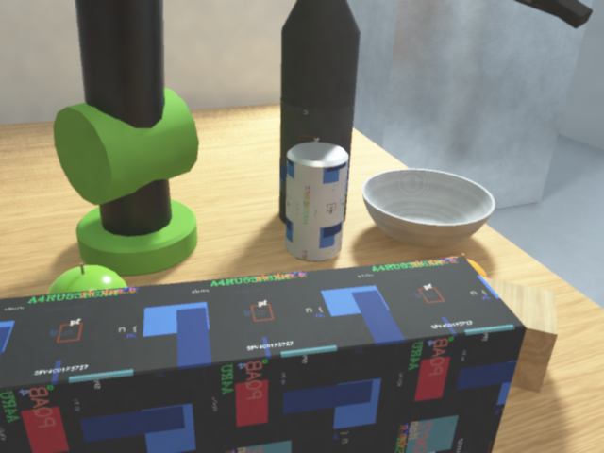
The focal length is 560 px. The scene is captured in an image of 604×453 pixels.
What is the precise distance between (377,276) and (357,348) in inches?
2.05

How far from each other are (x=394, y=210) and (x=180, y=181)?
31.1cm

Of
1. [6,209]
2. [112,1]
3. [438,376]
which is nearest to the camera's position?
[438,376]

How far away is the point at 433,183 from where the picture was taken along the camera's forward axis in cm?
74.7

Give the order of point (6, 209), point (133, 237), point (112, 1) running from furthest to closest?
point (6, 209) → point (133, 237) → point (112, 1)

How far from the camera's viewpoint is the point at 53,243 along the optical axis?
0.656 meters

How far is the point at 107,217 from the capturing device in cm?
60.5

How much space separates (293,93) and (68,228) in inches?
12.55

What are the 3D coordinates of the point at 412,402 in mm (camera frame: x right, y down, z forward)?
(48, 77, 246)

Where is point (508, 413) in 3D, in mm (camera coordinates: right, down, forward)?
(164, 149, 450)

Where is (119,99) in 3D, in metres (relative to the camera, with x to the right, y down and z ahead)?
(-0.172, -0.120, 0.532)

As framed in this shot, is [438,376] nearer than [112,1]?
Yes

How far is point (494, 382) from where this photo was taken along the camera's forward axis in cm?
25.1

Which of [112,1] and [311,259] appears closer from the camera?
[112,1]

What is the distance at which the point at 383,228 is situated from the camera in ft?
2.165

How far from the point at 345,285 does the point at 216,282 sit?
0.059 metres

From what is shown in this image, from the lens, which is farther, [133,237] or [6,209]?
[6,209]

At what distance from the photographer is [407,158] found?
201.4 centimetres

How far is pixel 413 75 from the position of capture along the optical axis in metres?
1.868

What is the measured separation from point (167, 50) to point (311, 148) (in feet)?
1.869

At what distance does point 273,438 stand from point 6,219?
595 millimetres

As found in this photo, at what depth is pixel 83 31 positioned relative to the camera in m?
0.509

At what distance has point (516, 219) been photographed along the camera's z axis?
2.228m
